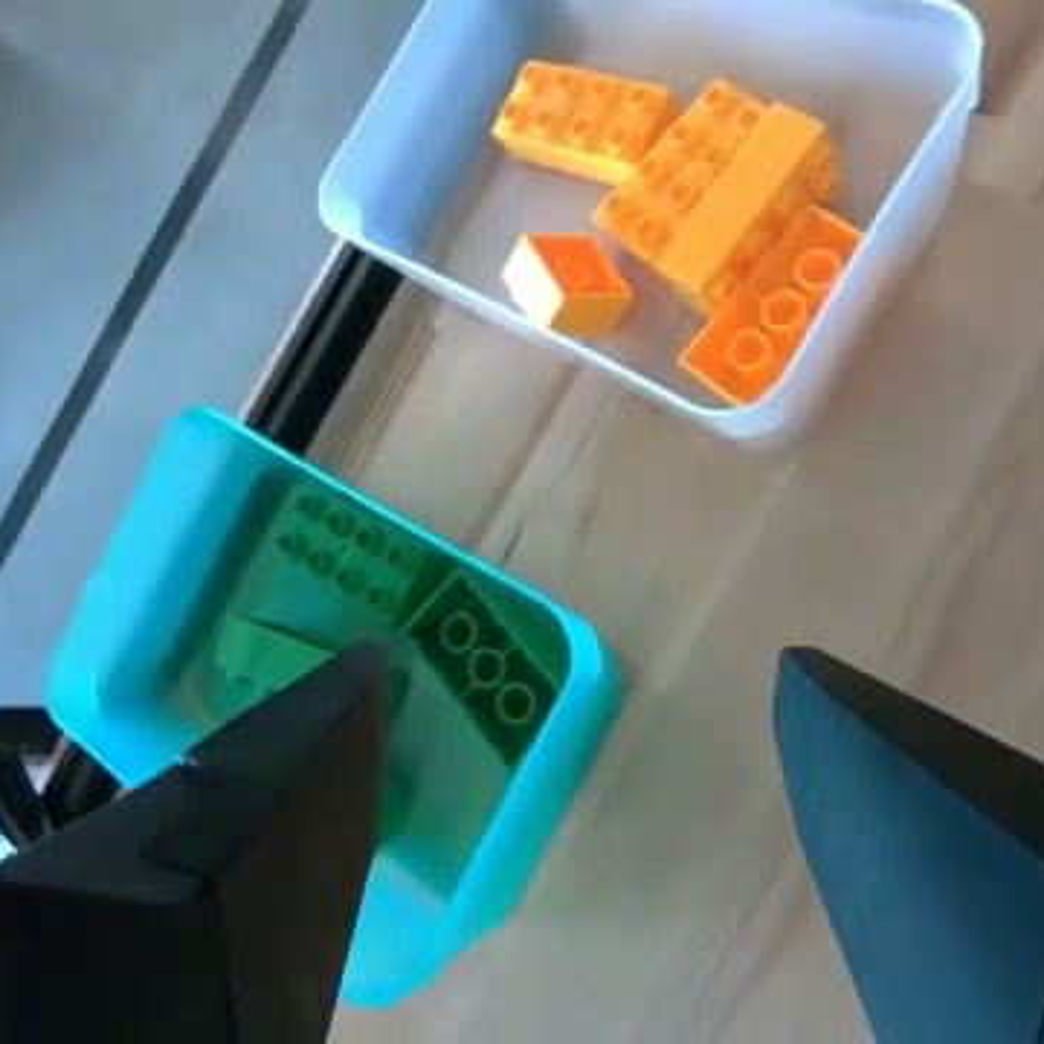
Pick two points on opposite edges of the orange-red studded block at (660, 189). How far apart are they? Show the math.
True span ≈ 6.3 cm
Edges: (621, 245), (734, 87)
Span in pixels = √((734 - 621)² + (245 - 87)²) = 194 px
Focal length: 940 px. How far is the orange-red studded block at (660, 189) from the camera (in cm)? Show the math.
Distance = focal length × true span / span in pixels = 940 × 6.3 / 194 = 30.5 cm
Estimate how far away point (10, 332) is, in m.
1.980
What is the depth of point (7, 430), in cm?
191.1
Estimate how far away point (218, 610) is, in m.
0.393
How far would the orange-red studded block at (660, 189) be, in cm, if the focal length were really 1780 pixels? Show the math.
Distance = focal length × true span / span in pixels = 1780 × 6.3 / 194 = 57.8 cm
